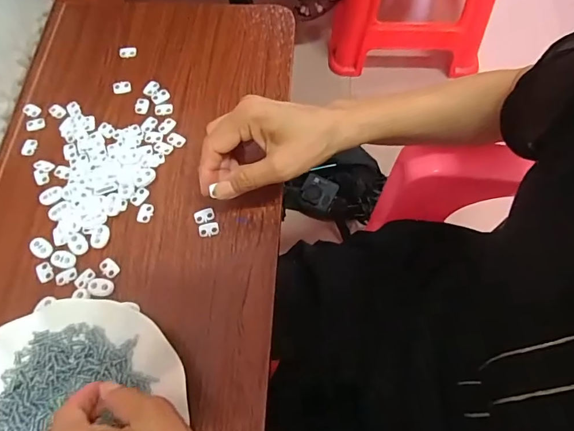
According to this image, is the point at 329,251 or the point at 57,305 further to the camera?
the point at 329,251

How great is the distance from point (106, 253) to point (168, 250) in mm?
57

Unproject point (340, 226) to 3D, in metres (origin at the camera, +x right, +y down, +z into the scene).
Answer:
(0.117, 0.024, 0.903)

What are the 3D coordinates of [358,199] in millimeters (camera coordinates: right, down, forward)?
(153, -33, 888)

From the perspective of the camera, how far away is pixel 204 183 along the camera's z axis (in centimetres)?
35.1

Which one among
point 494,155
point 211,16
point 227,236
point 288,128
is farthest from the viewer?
point 211,16

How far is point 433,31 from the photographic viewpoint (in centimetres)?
98.6

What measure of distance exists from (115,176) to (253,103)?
170 mm

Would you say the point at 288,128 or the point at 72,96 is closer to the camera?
the point at 288,128

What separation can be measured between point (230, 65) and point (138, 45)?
0.373 feet

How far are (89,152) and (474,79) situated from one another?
39.2 cm

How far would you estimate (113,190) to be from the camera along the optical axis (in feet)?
1.333

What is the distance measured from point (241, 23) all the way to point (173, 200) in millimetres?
236

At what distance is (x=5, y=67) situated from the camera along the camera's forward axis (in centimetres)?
45.5

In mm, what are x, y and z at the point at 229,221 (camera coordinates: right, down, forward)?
(-54, 6, 396)

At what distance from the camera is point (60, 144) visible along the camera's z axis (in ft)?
1.423

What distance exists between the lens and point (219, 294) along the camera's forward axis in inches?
14.41

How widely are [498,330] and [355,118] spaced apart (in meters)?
0.228

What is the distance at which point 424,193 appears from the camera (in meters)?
0.465

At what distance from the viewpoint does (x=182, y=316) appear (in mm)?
360

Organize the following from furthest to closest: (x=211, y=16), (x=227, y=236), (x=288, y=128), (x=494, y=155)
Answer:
(x=211, y=16)
(x=494, y=155)
(x=227, y=236)
(x=288, y=128)

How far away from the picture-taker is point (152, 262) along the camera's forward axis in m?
0.384

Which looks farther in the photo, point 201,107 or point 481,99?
point 201,107
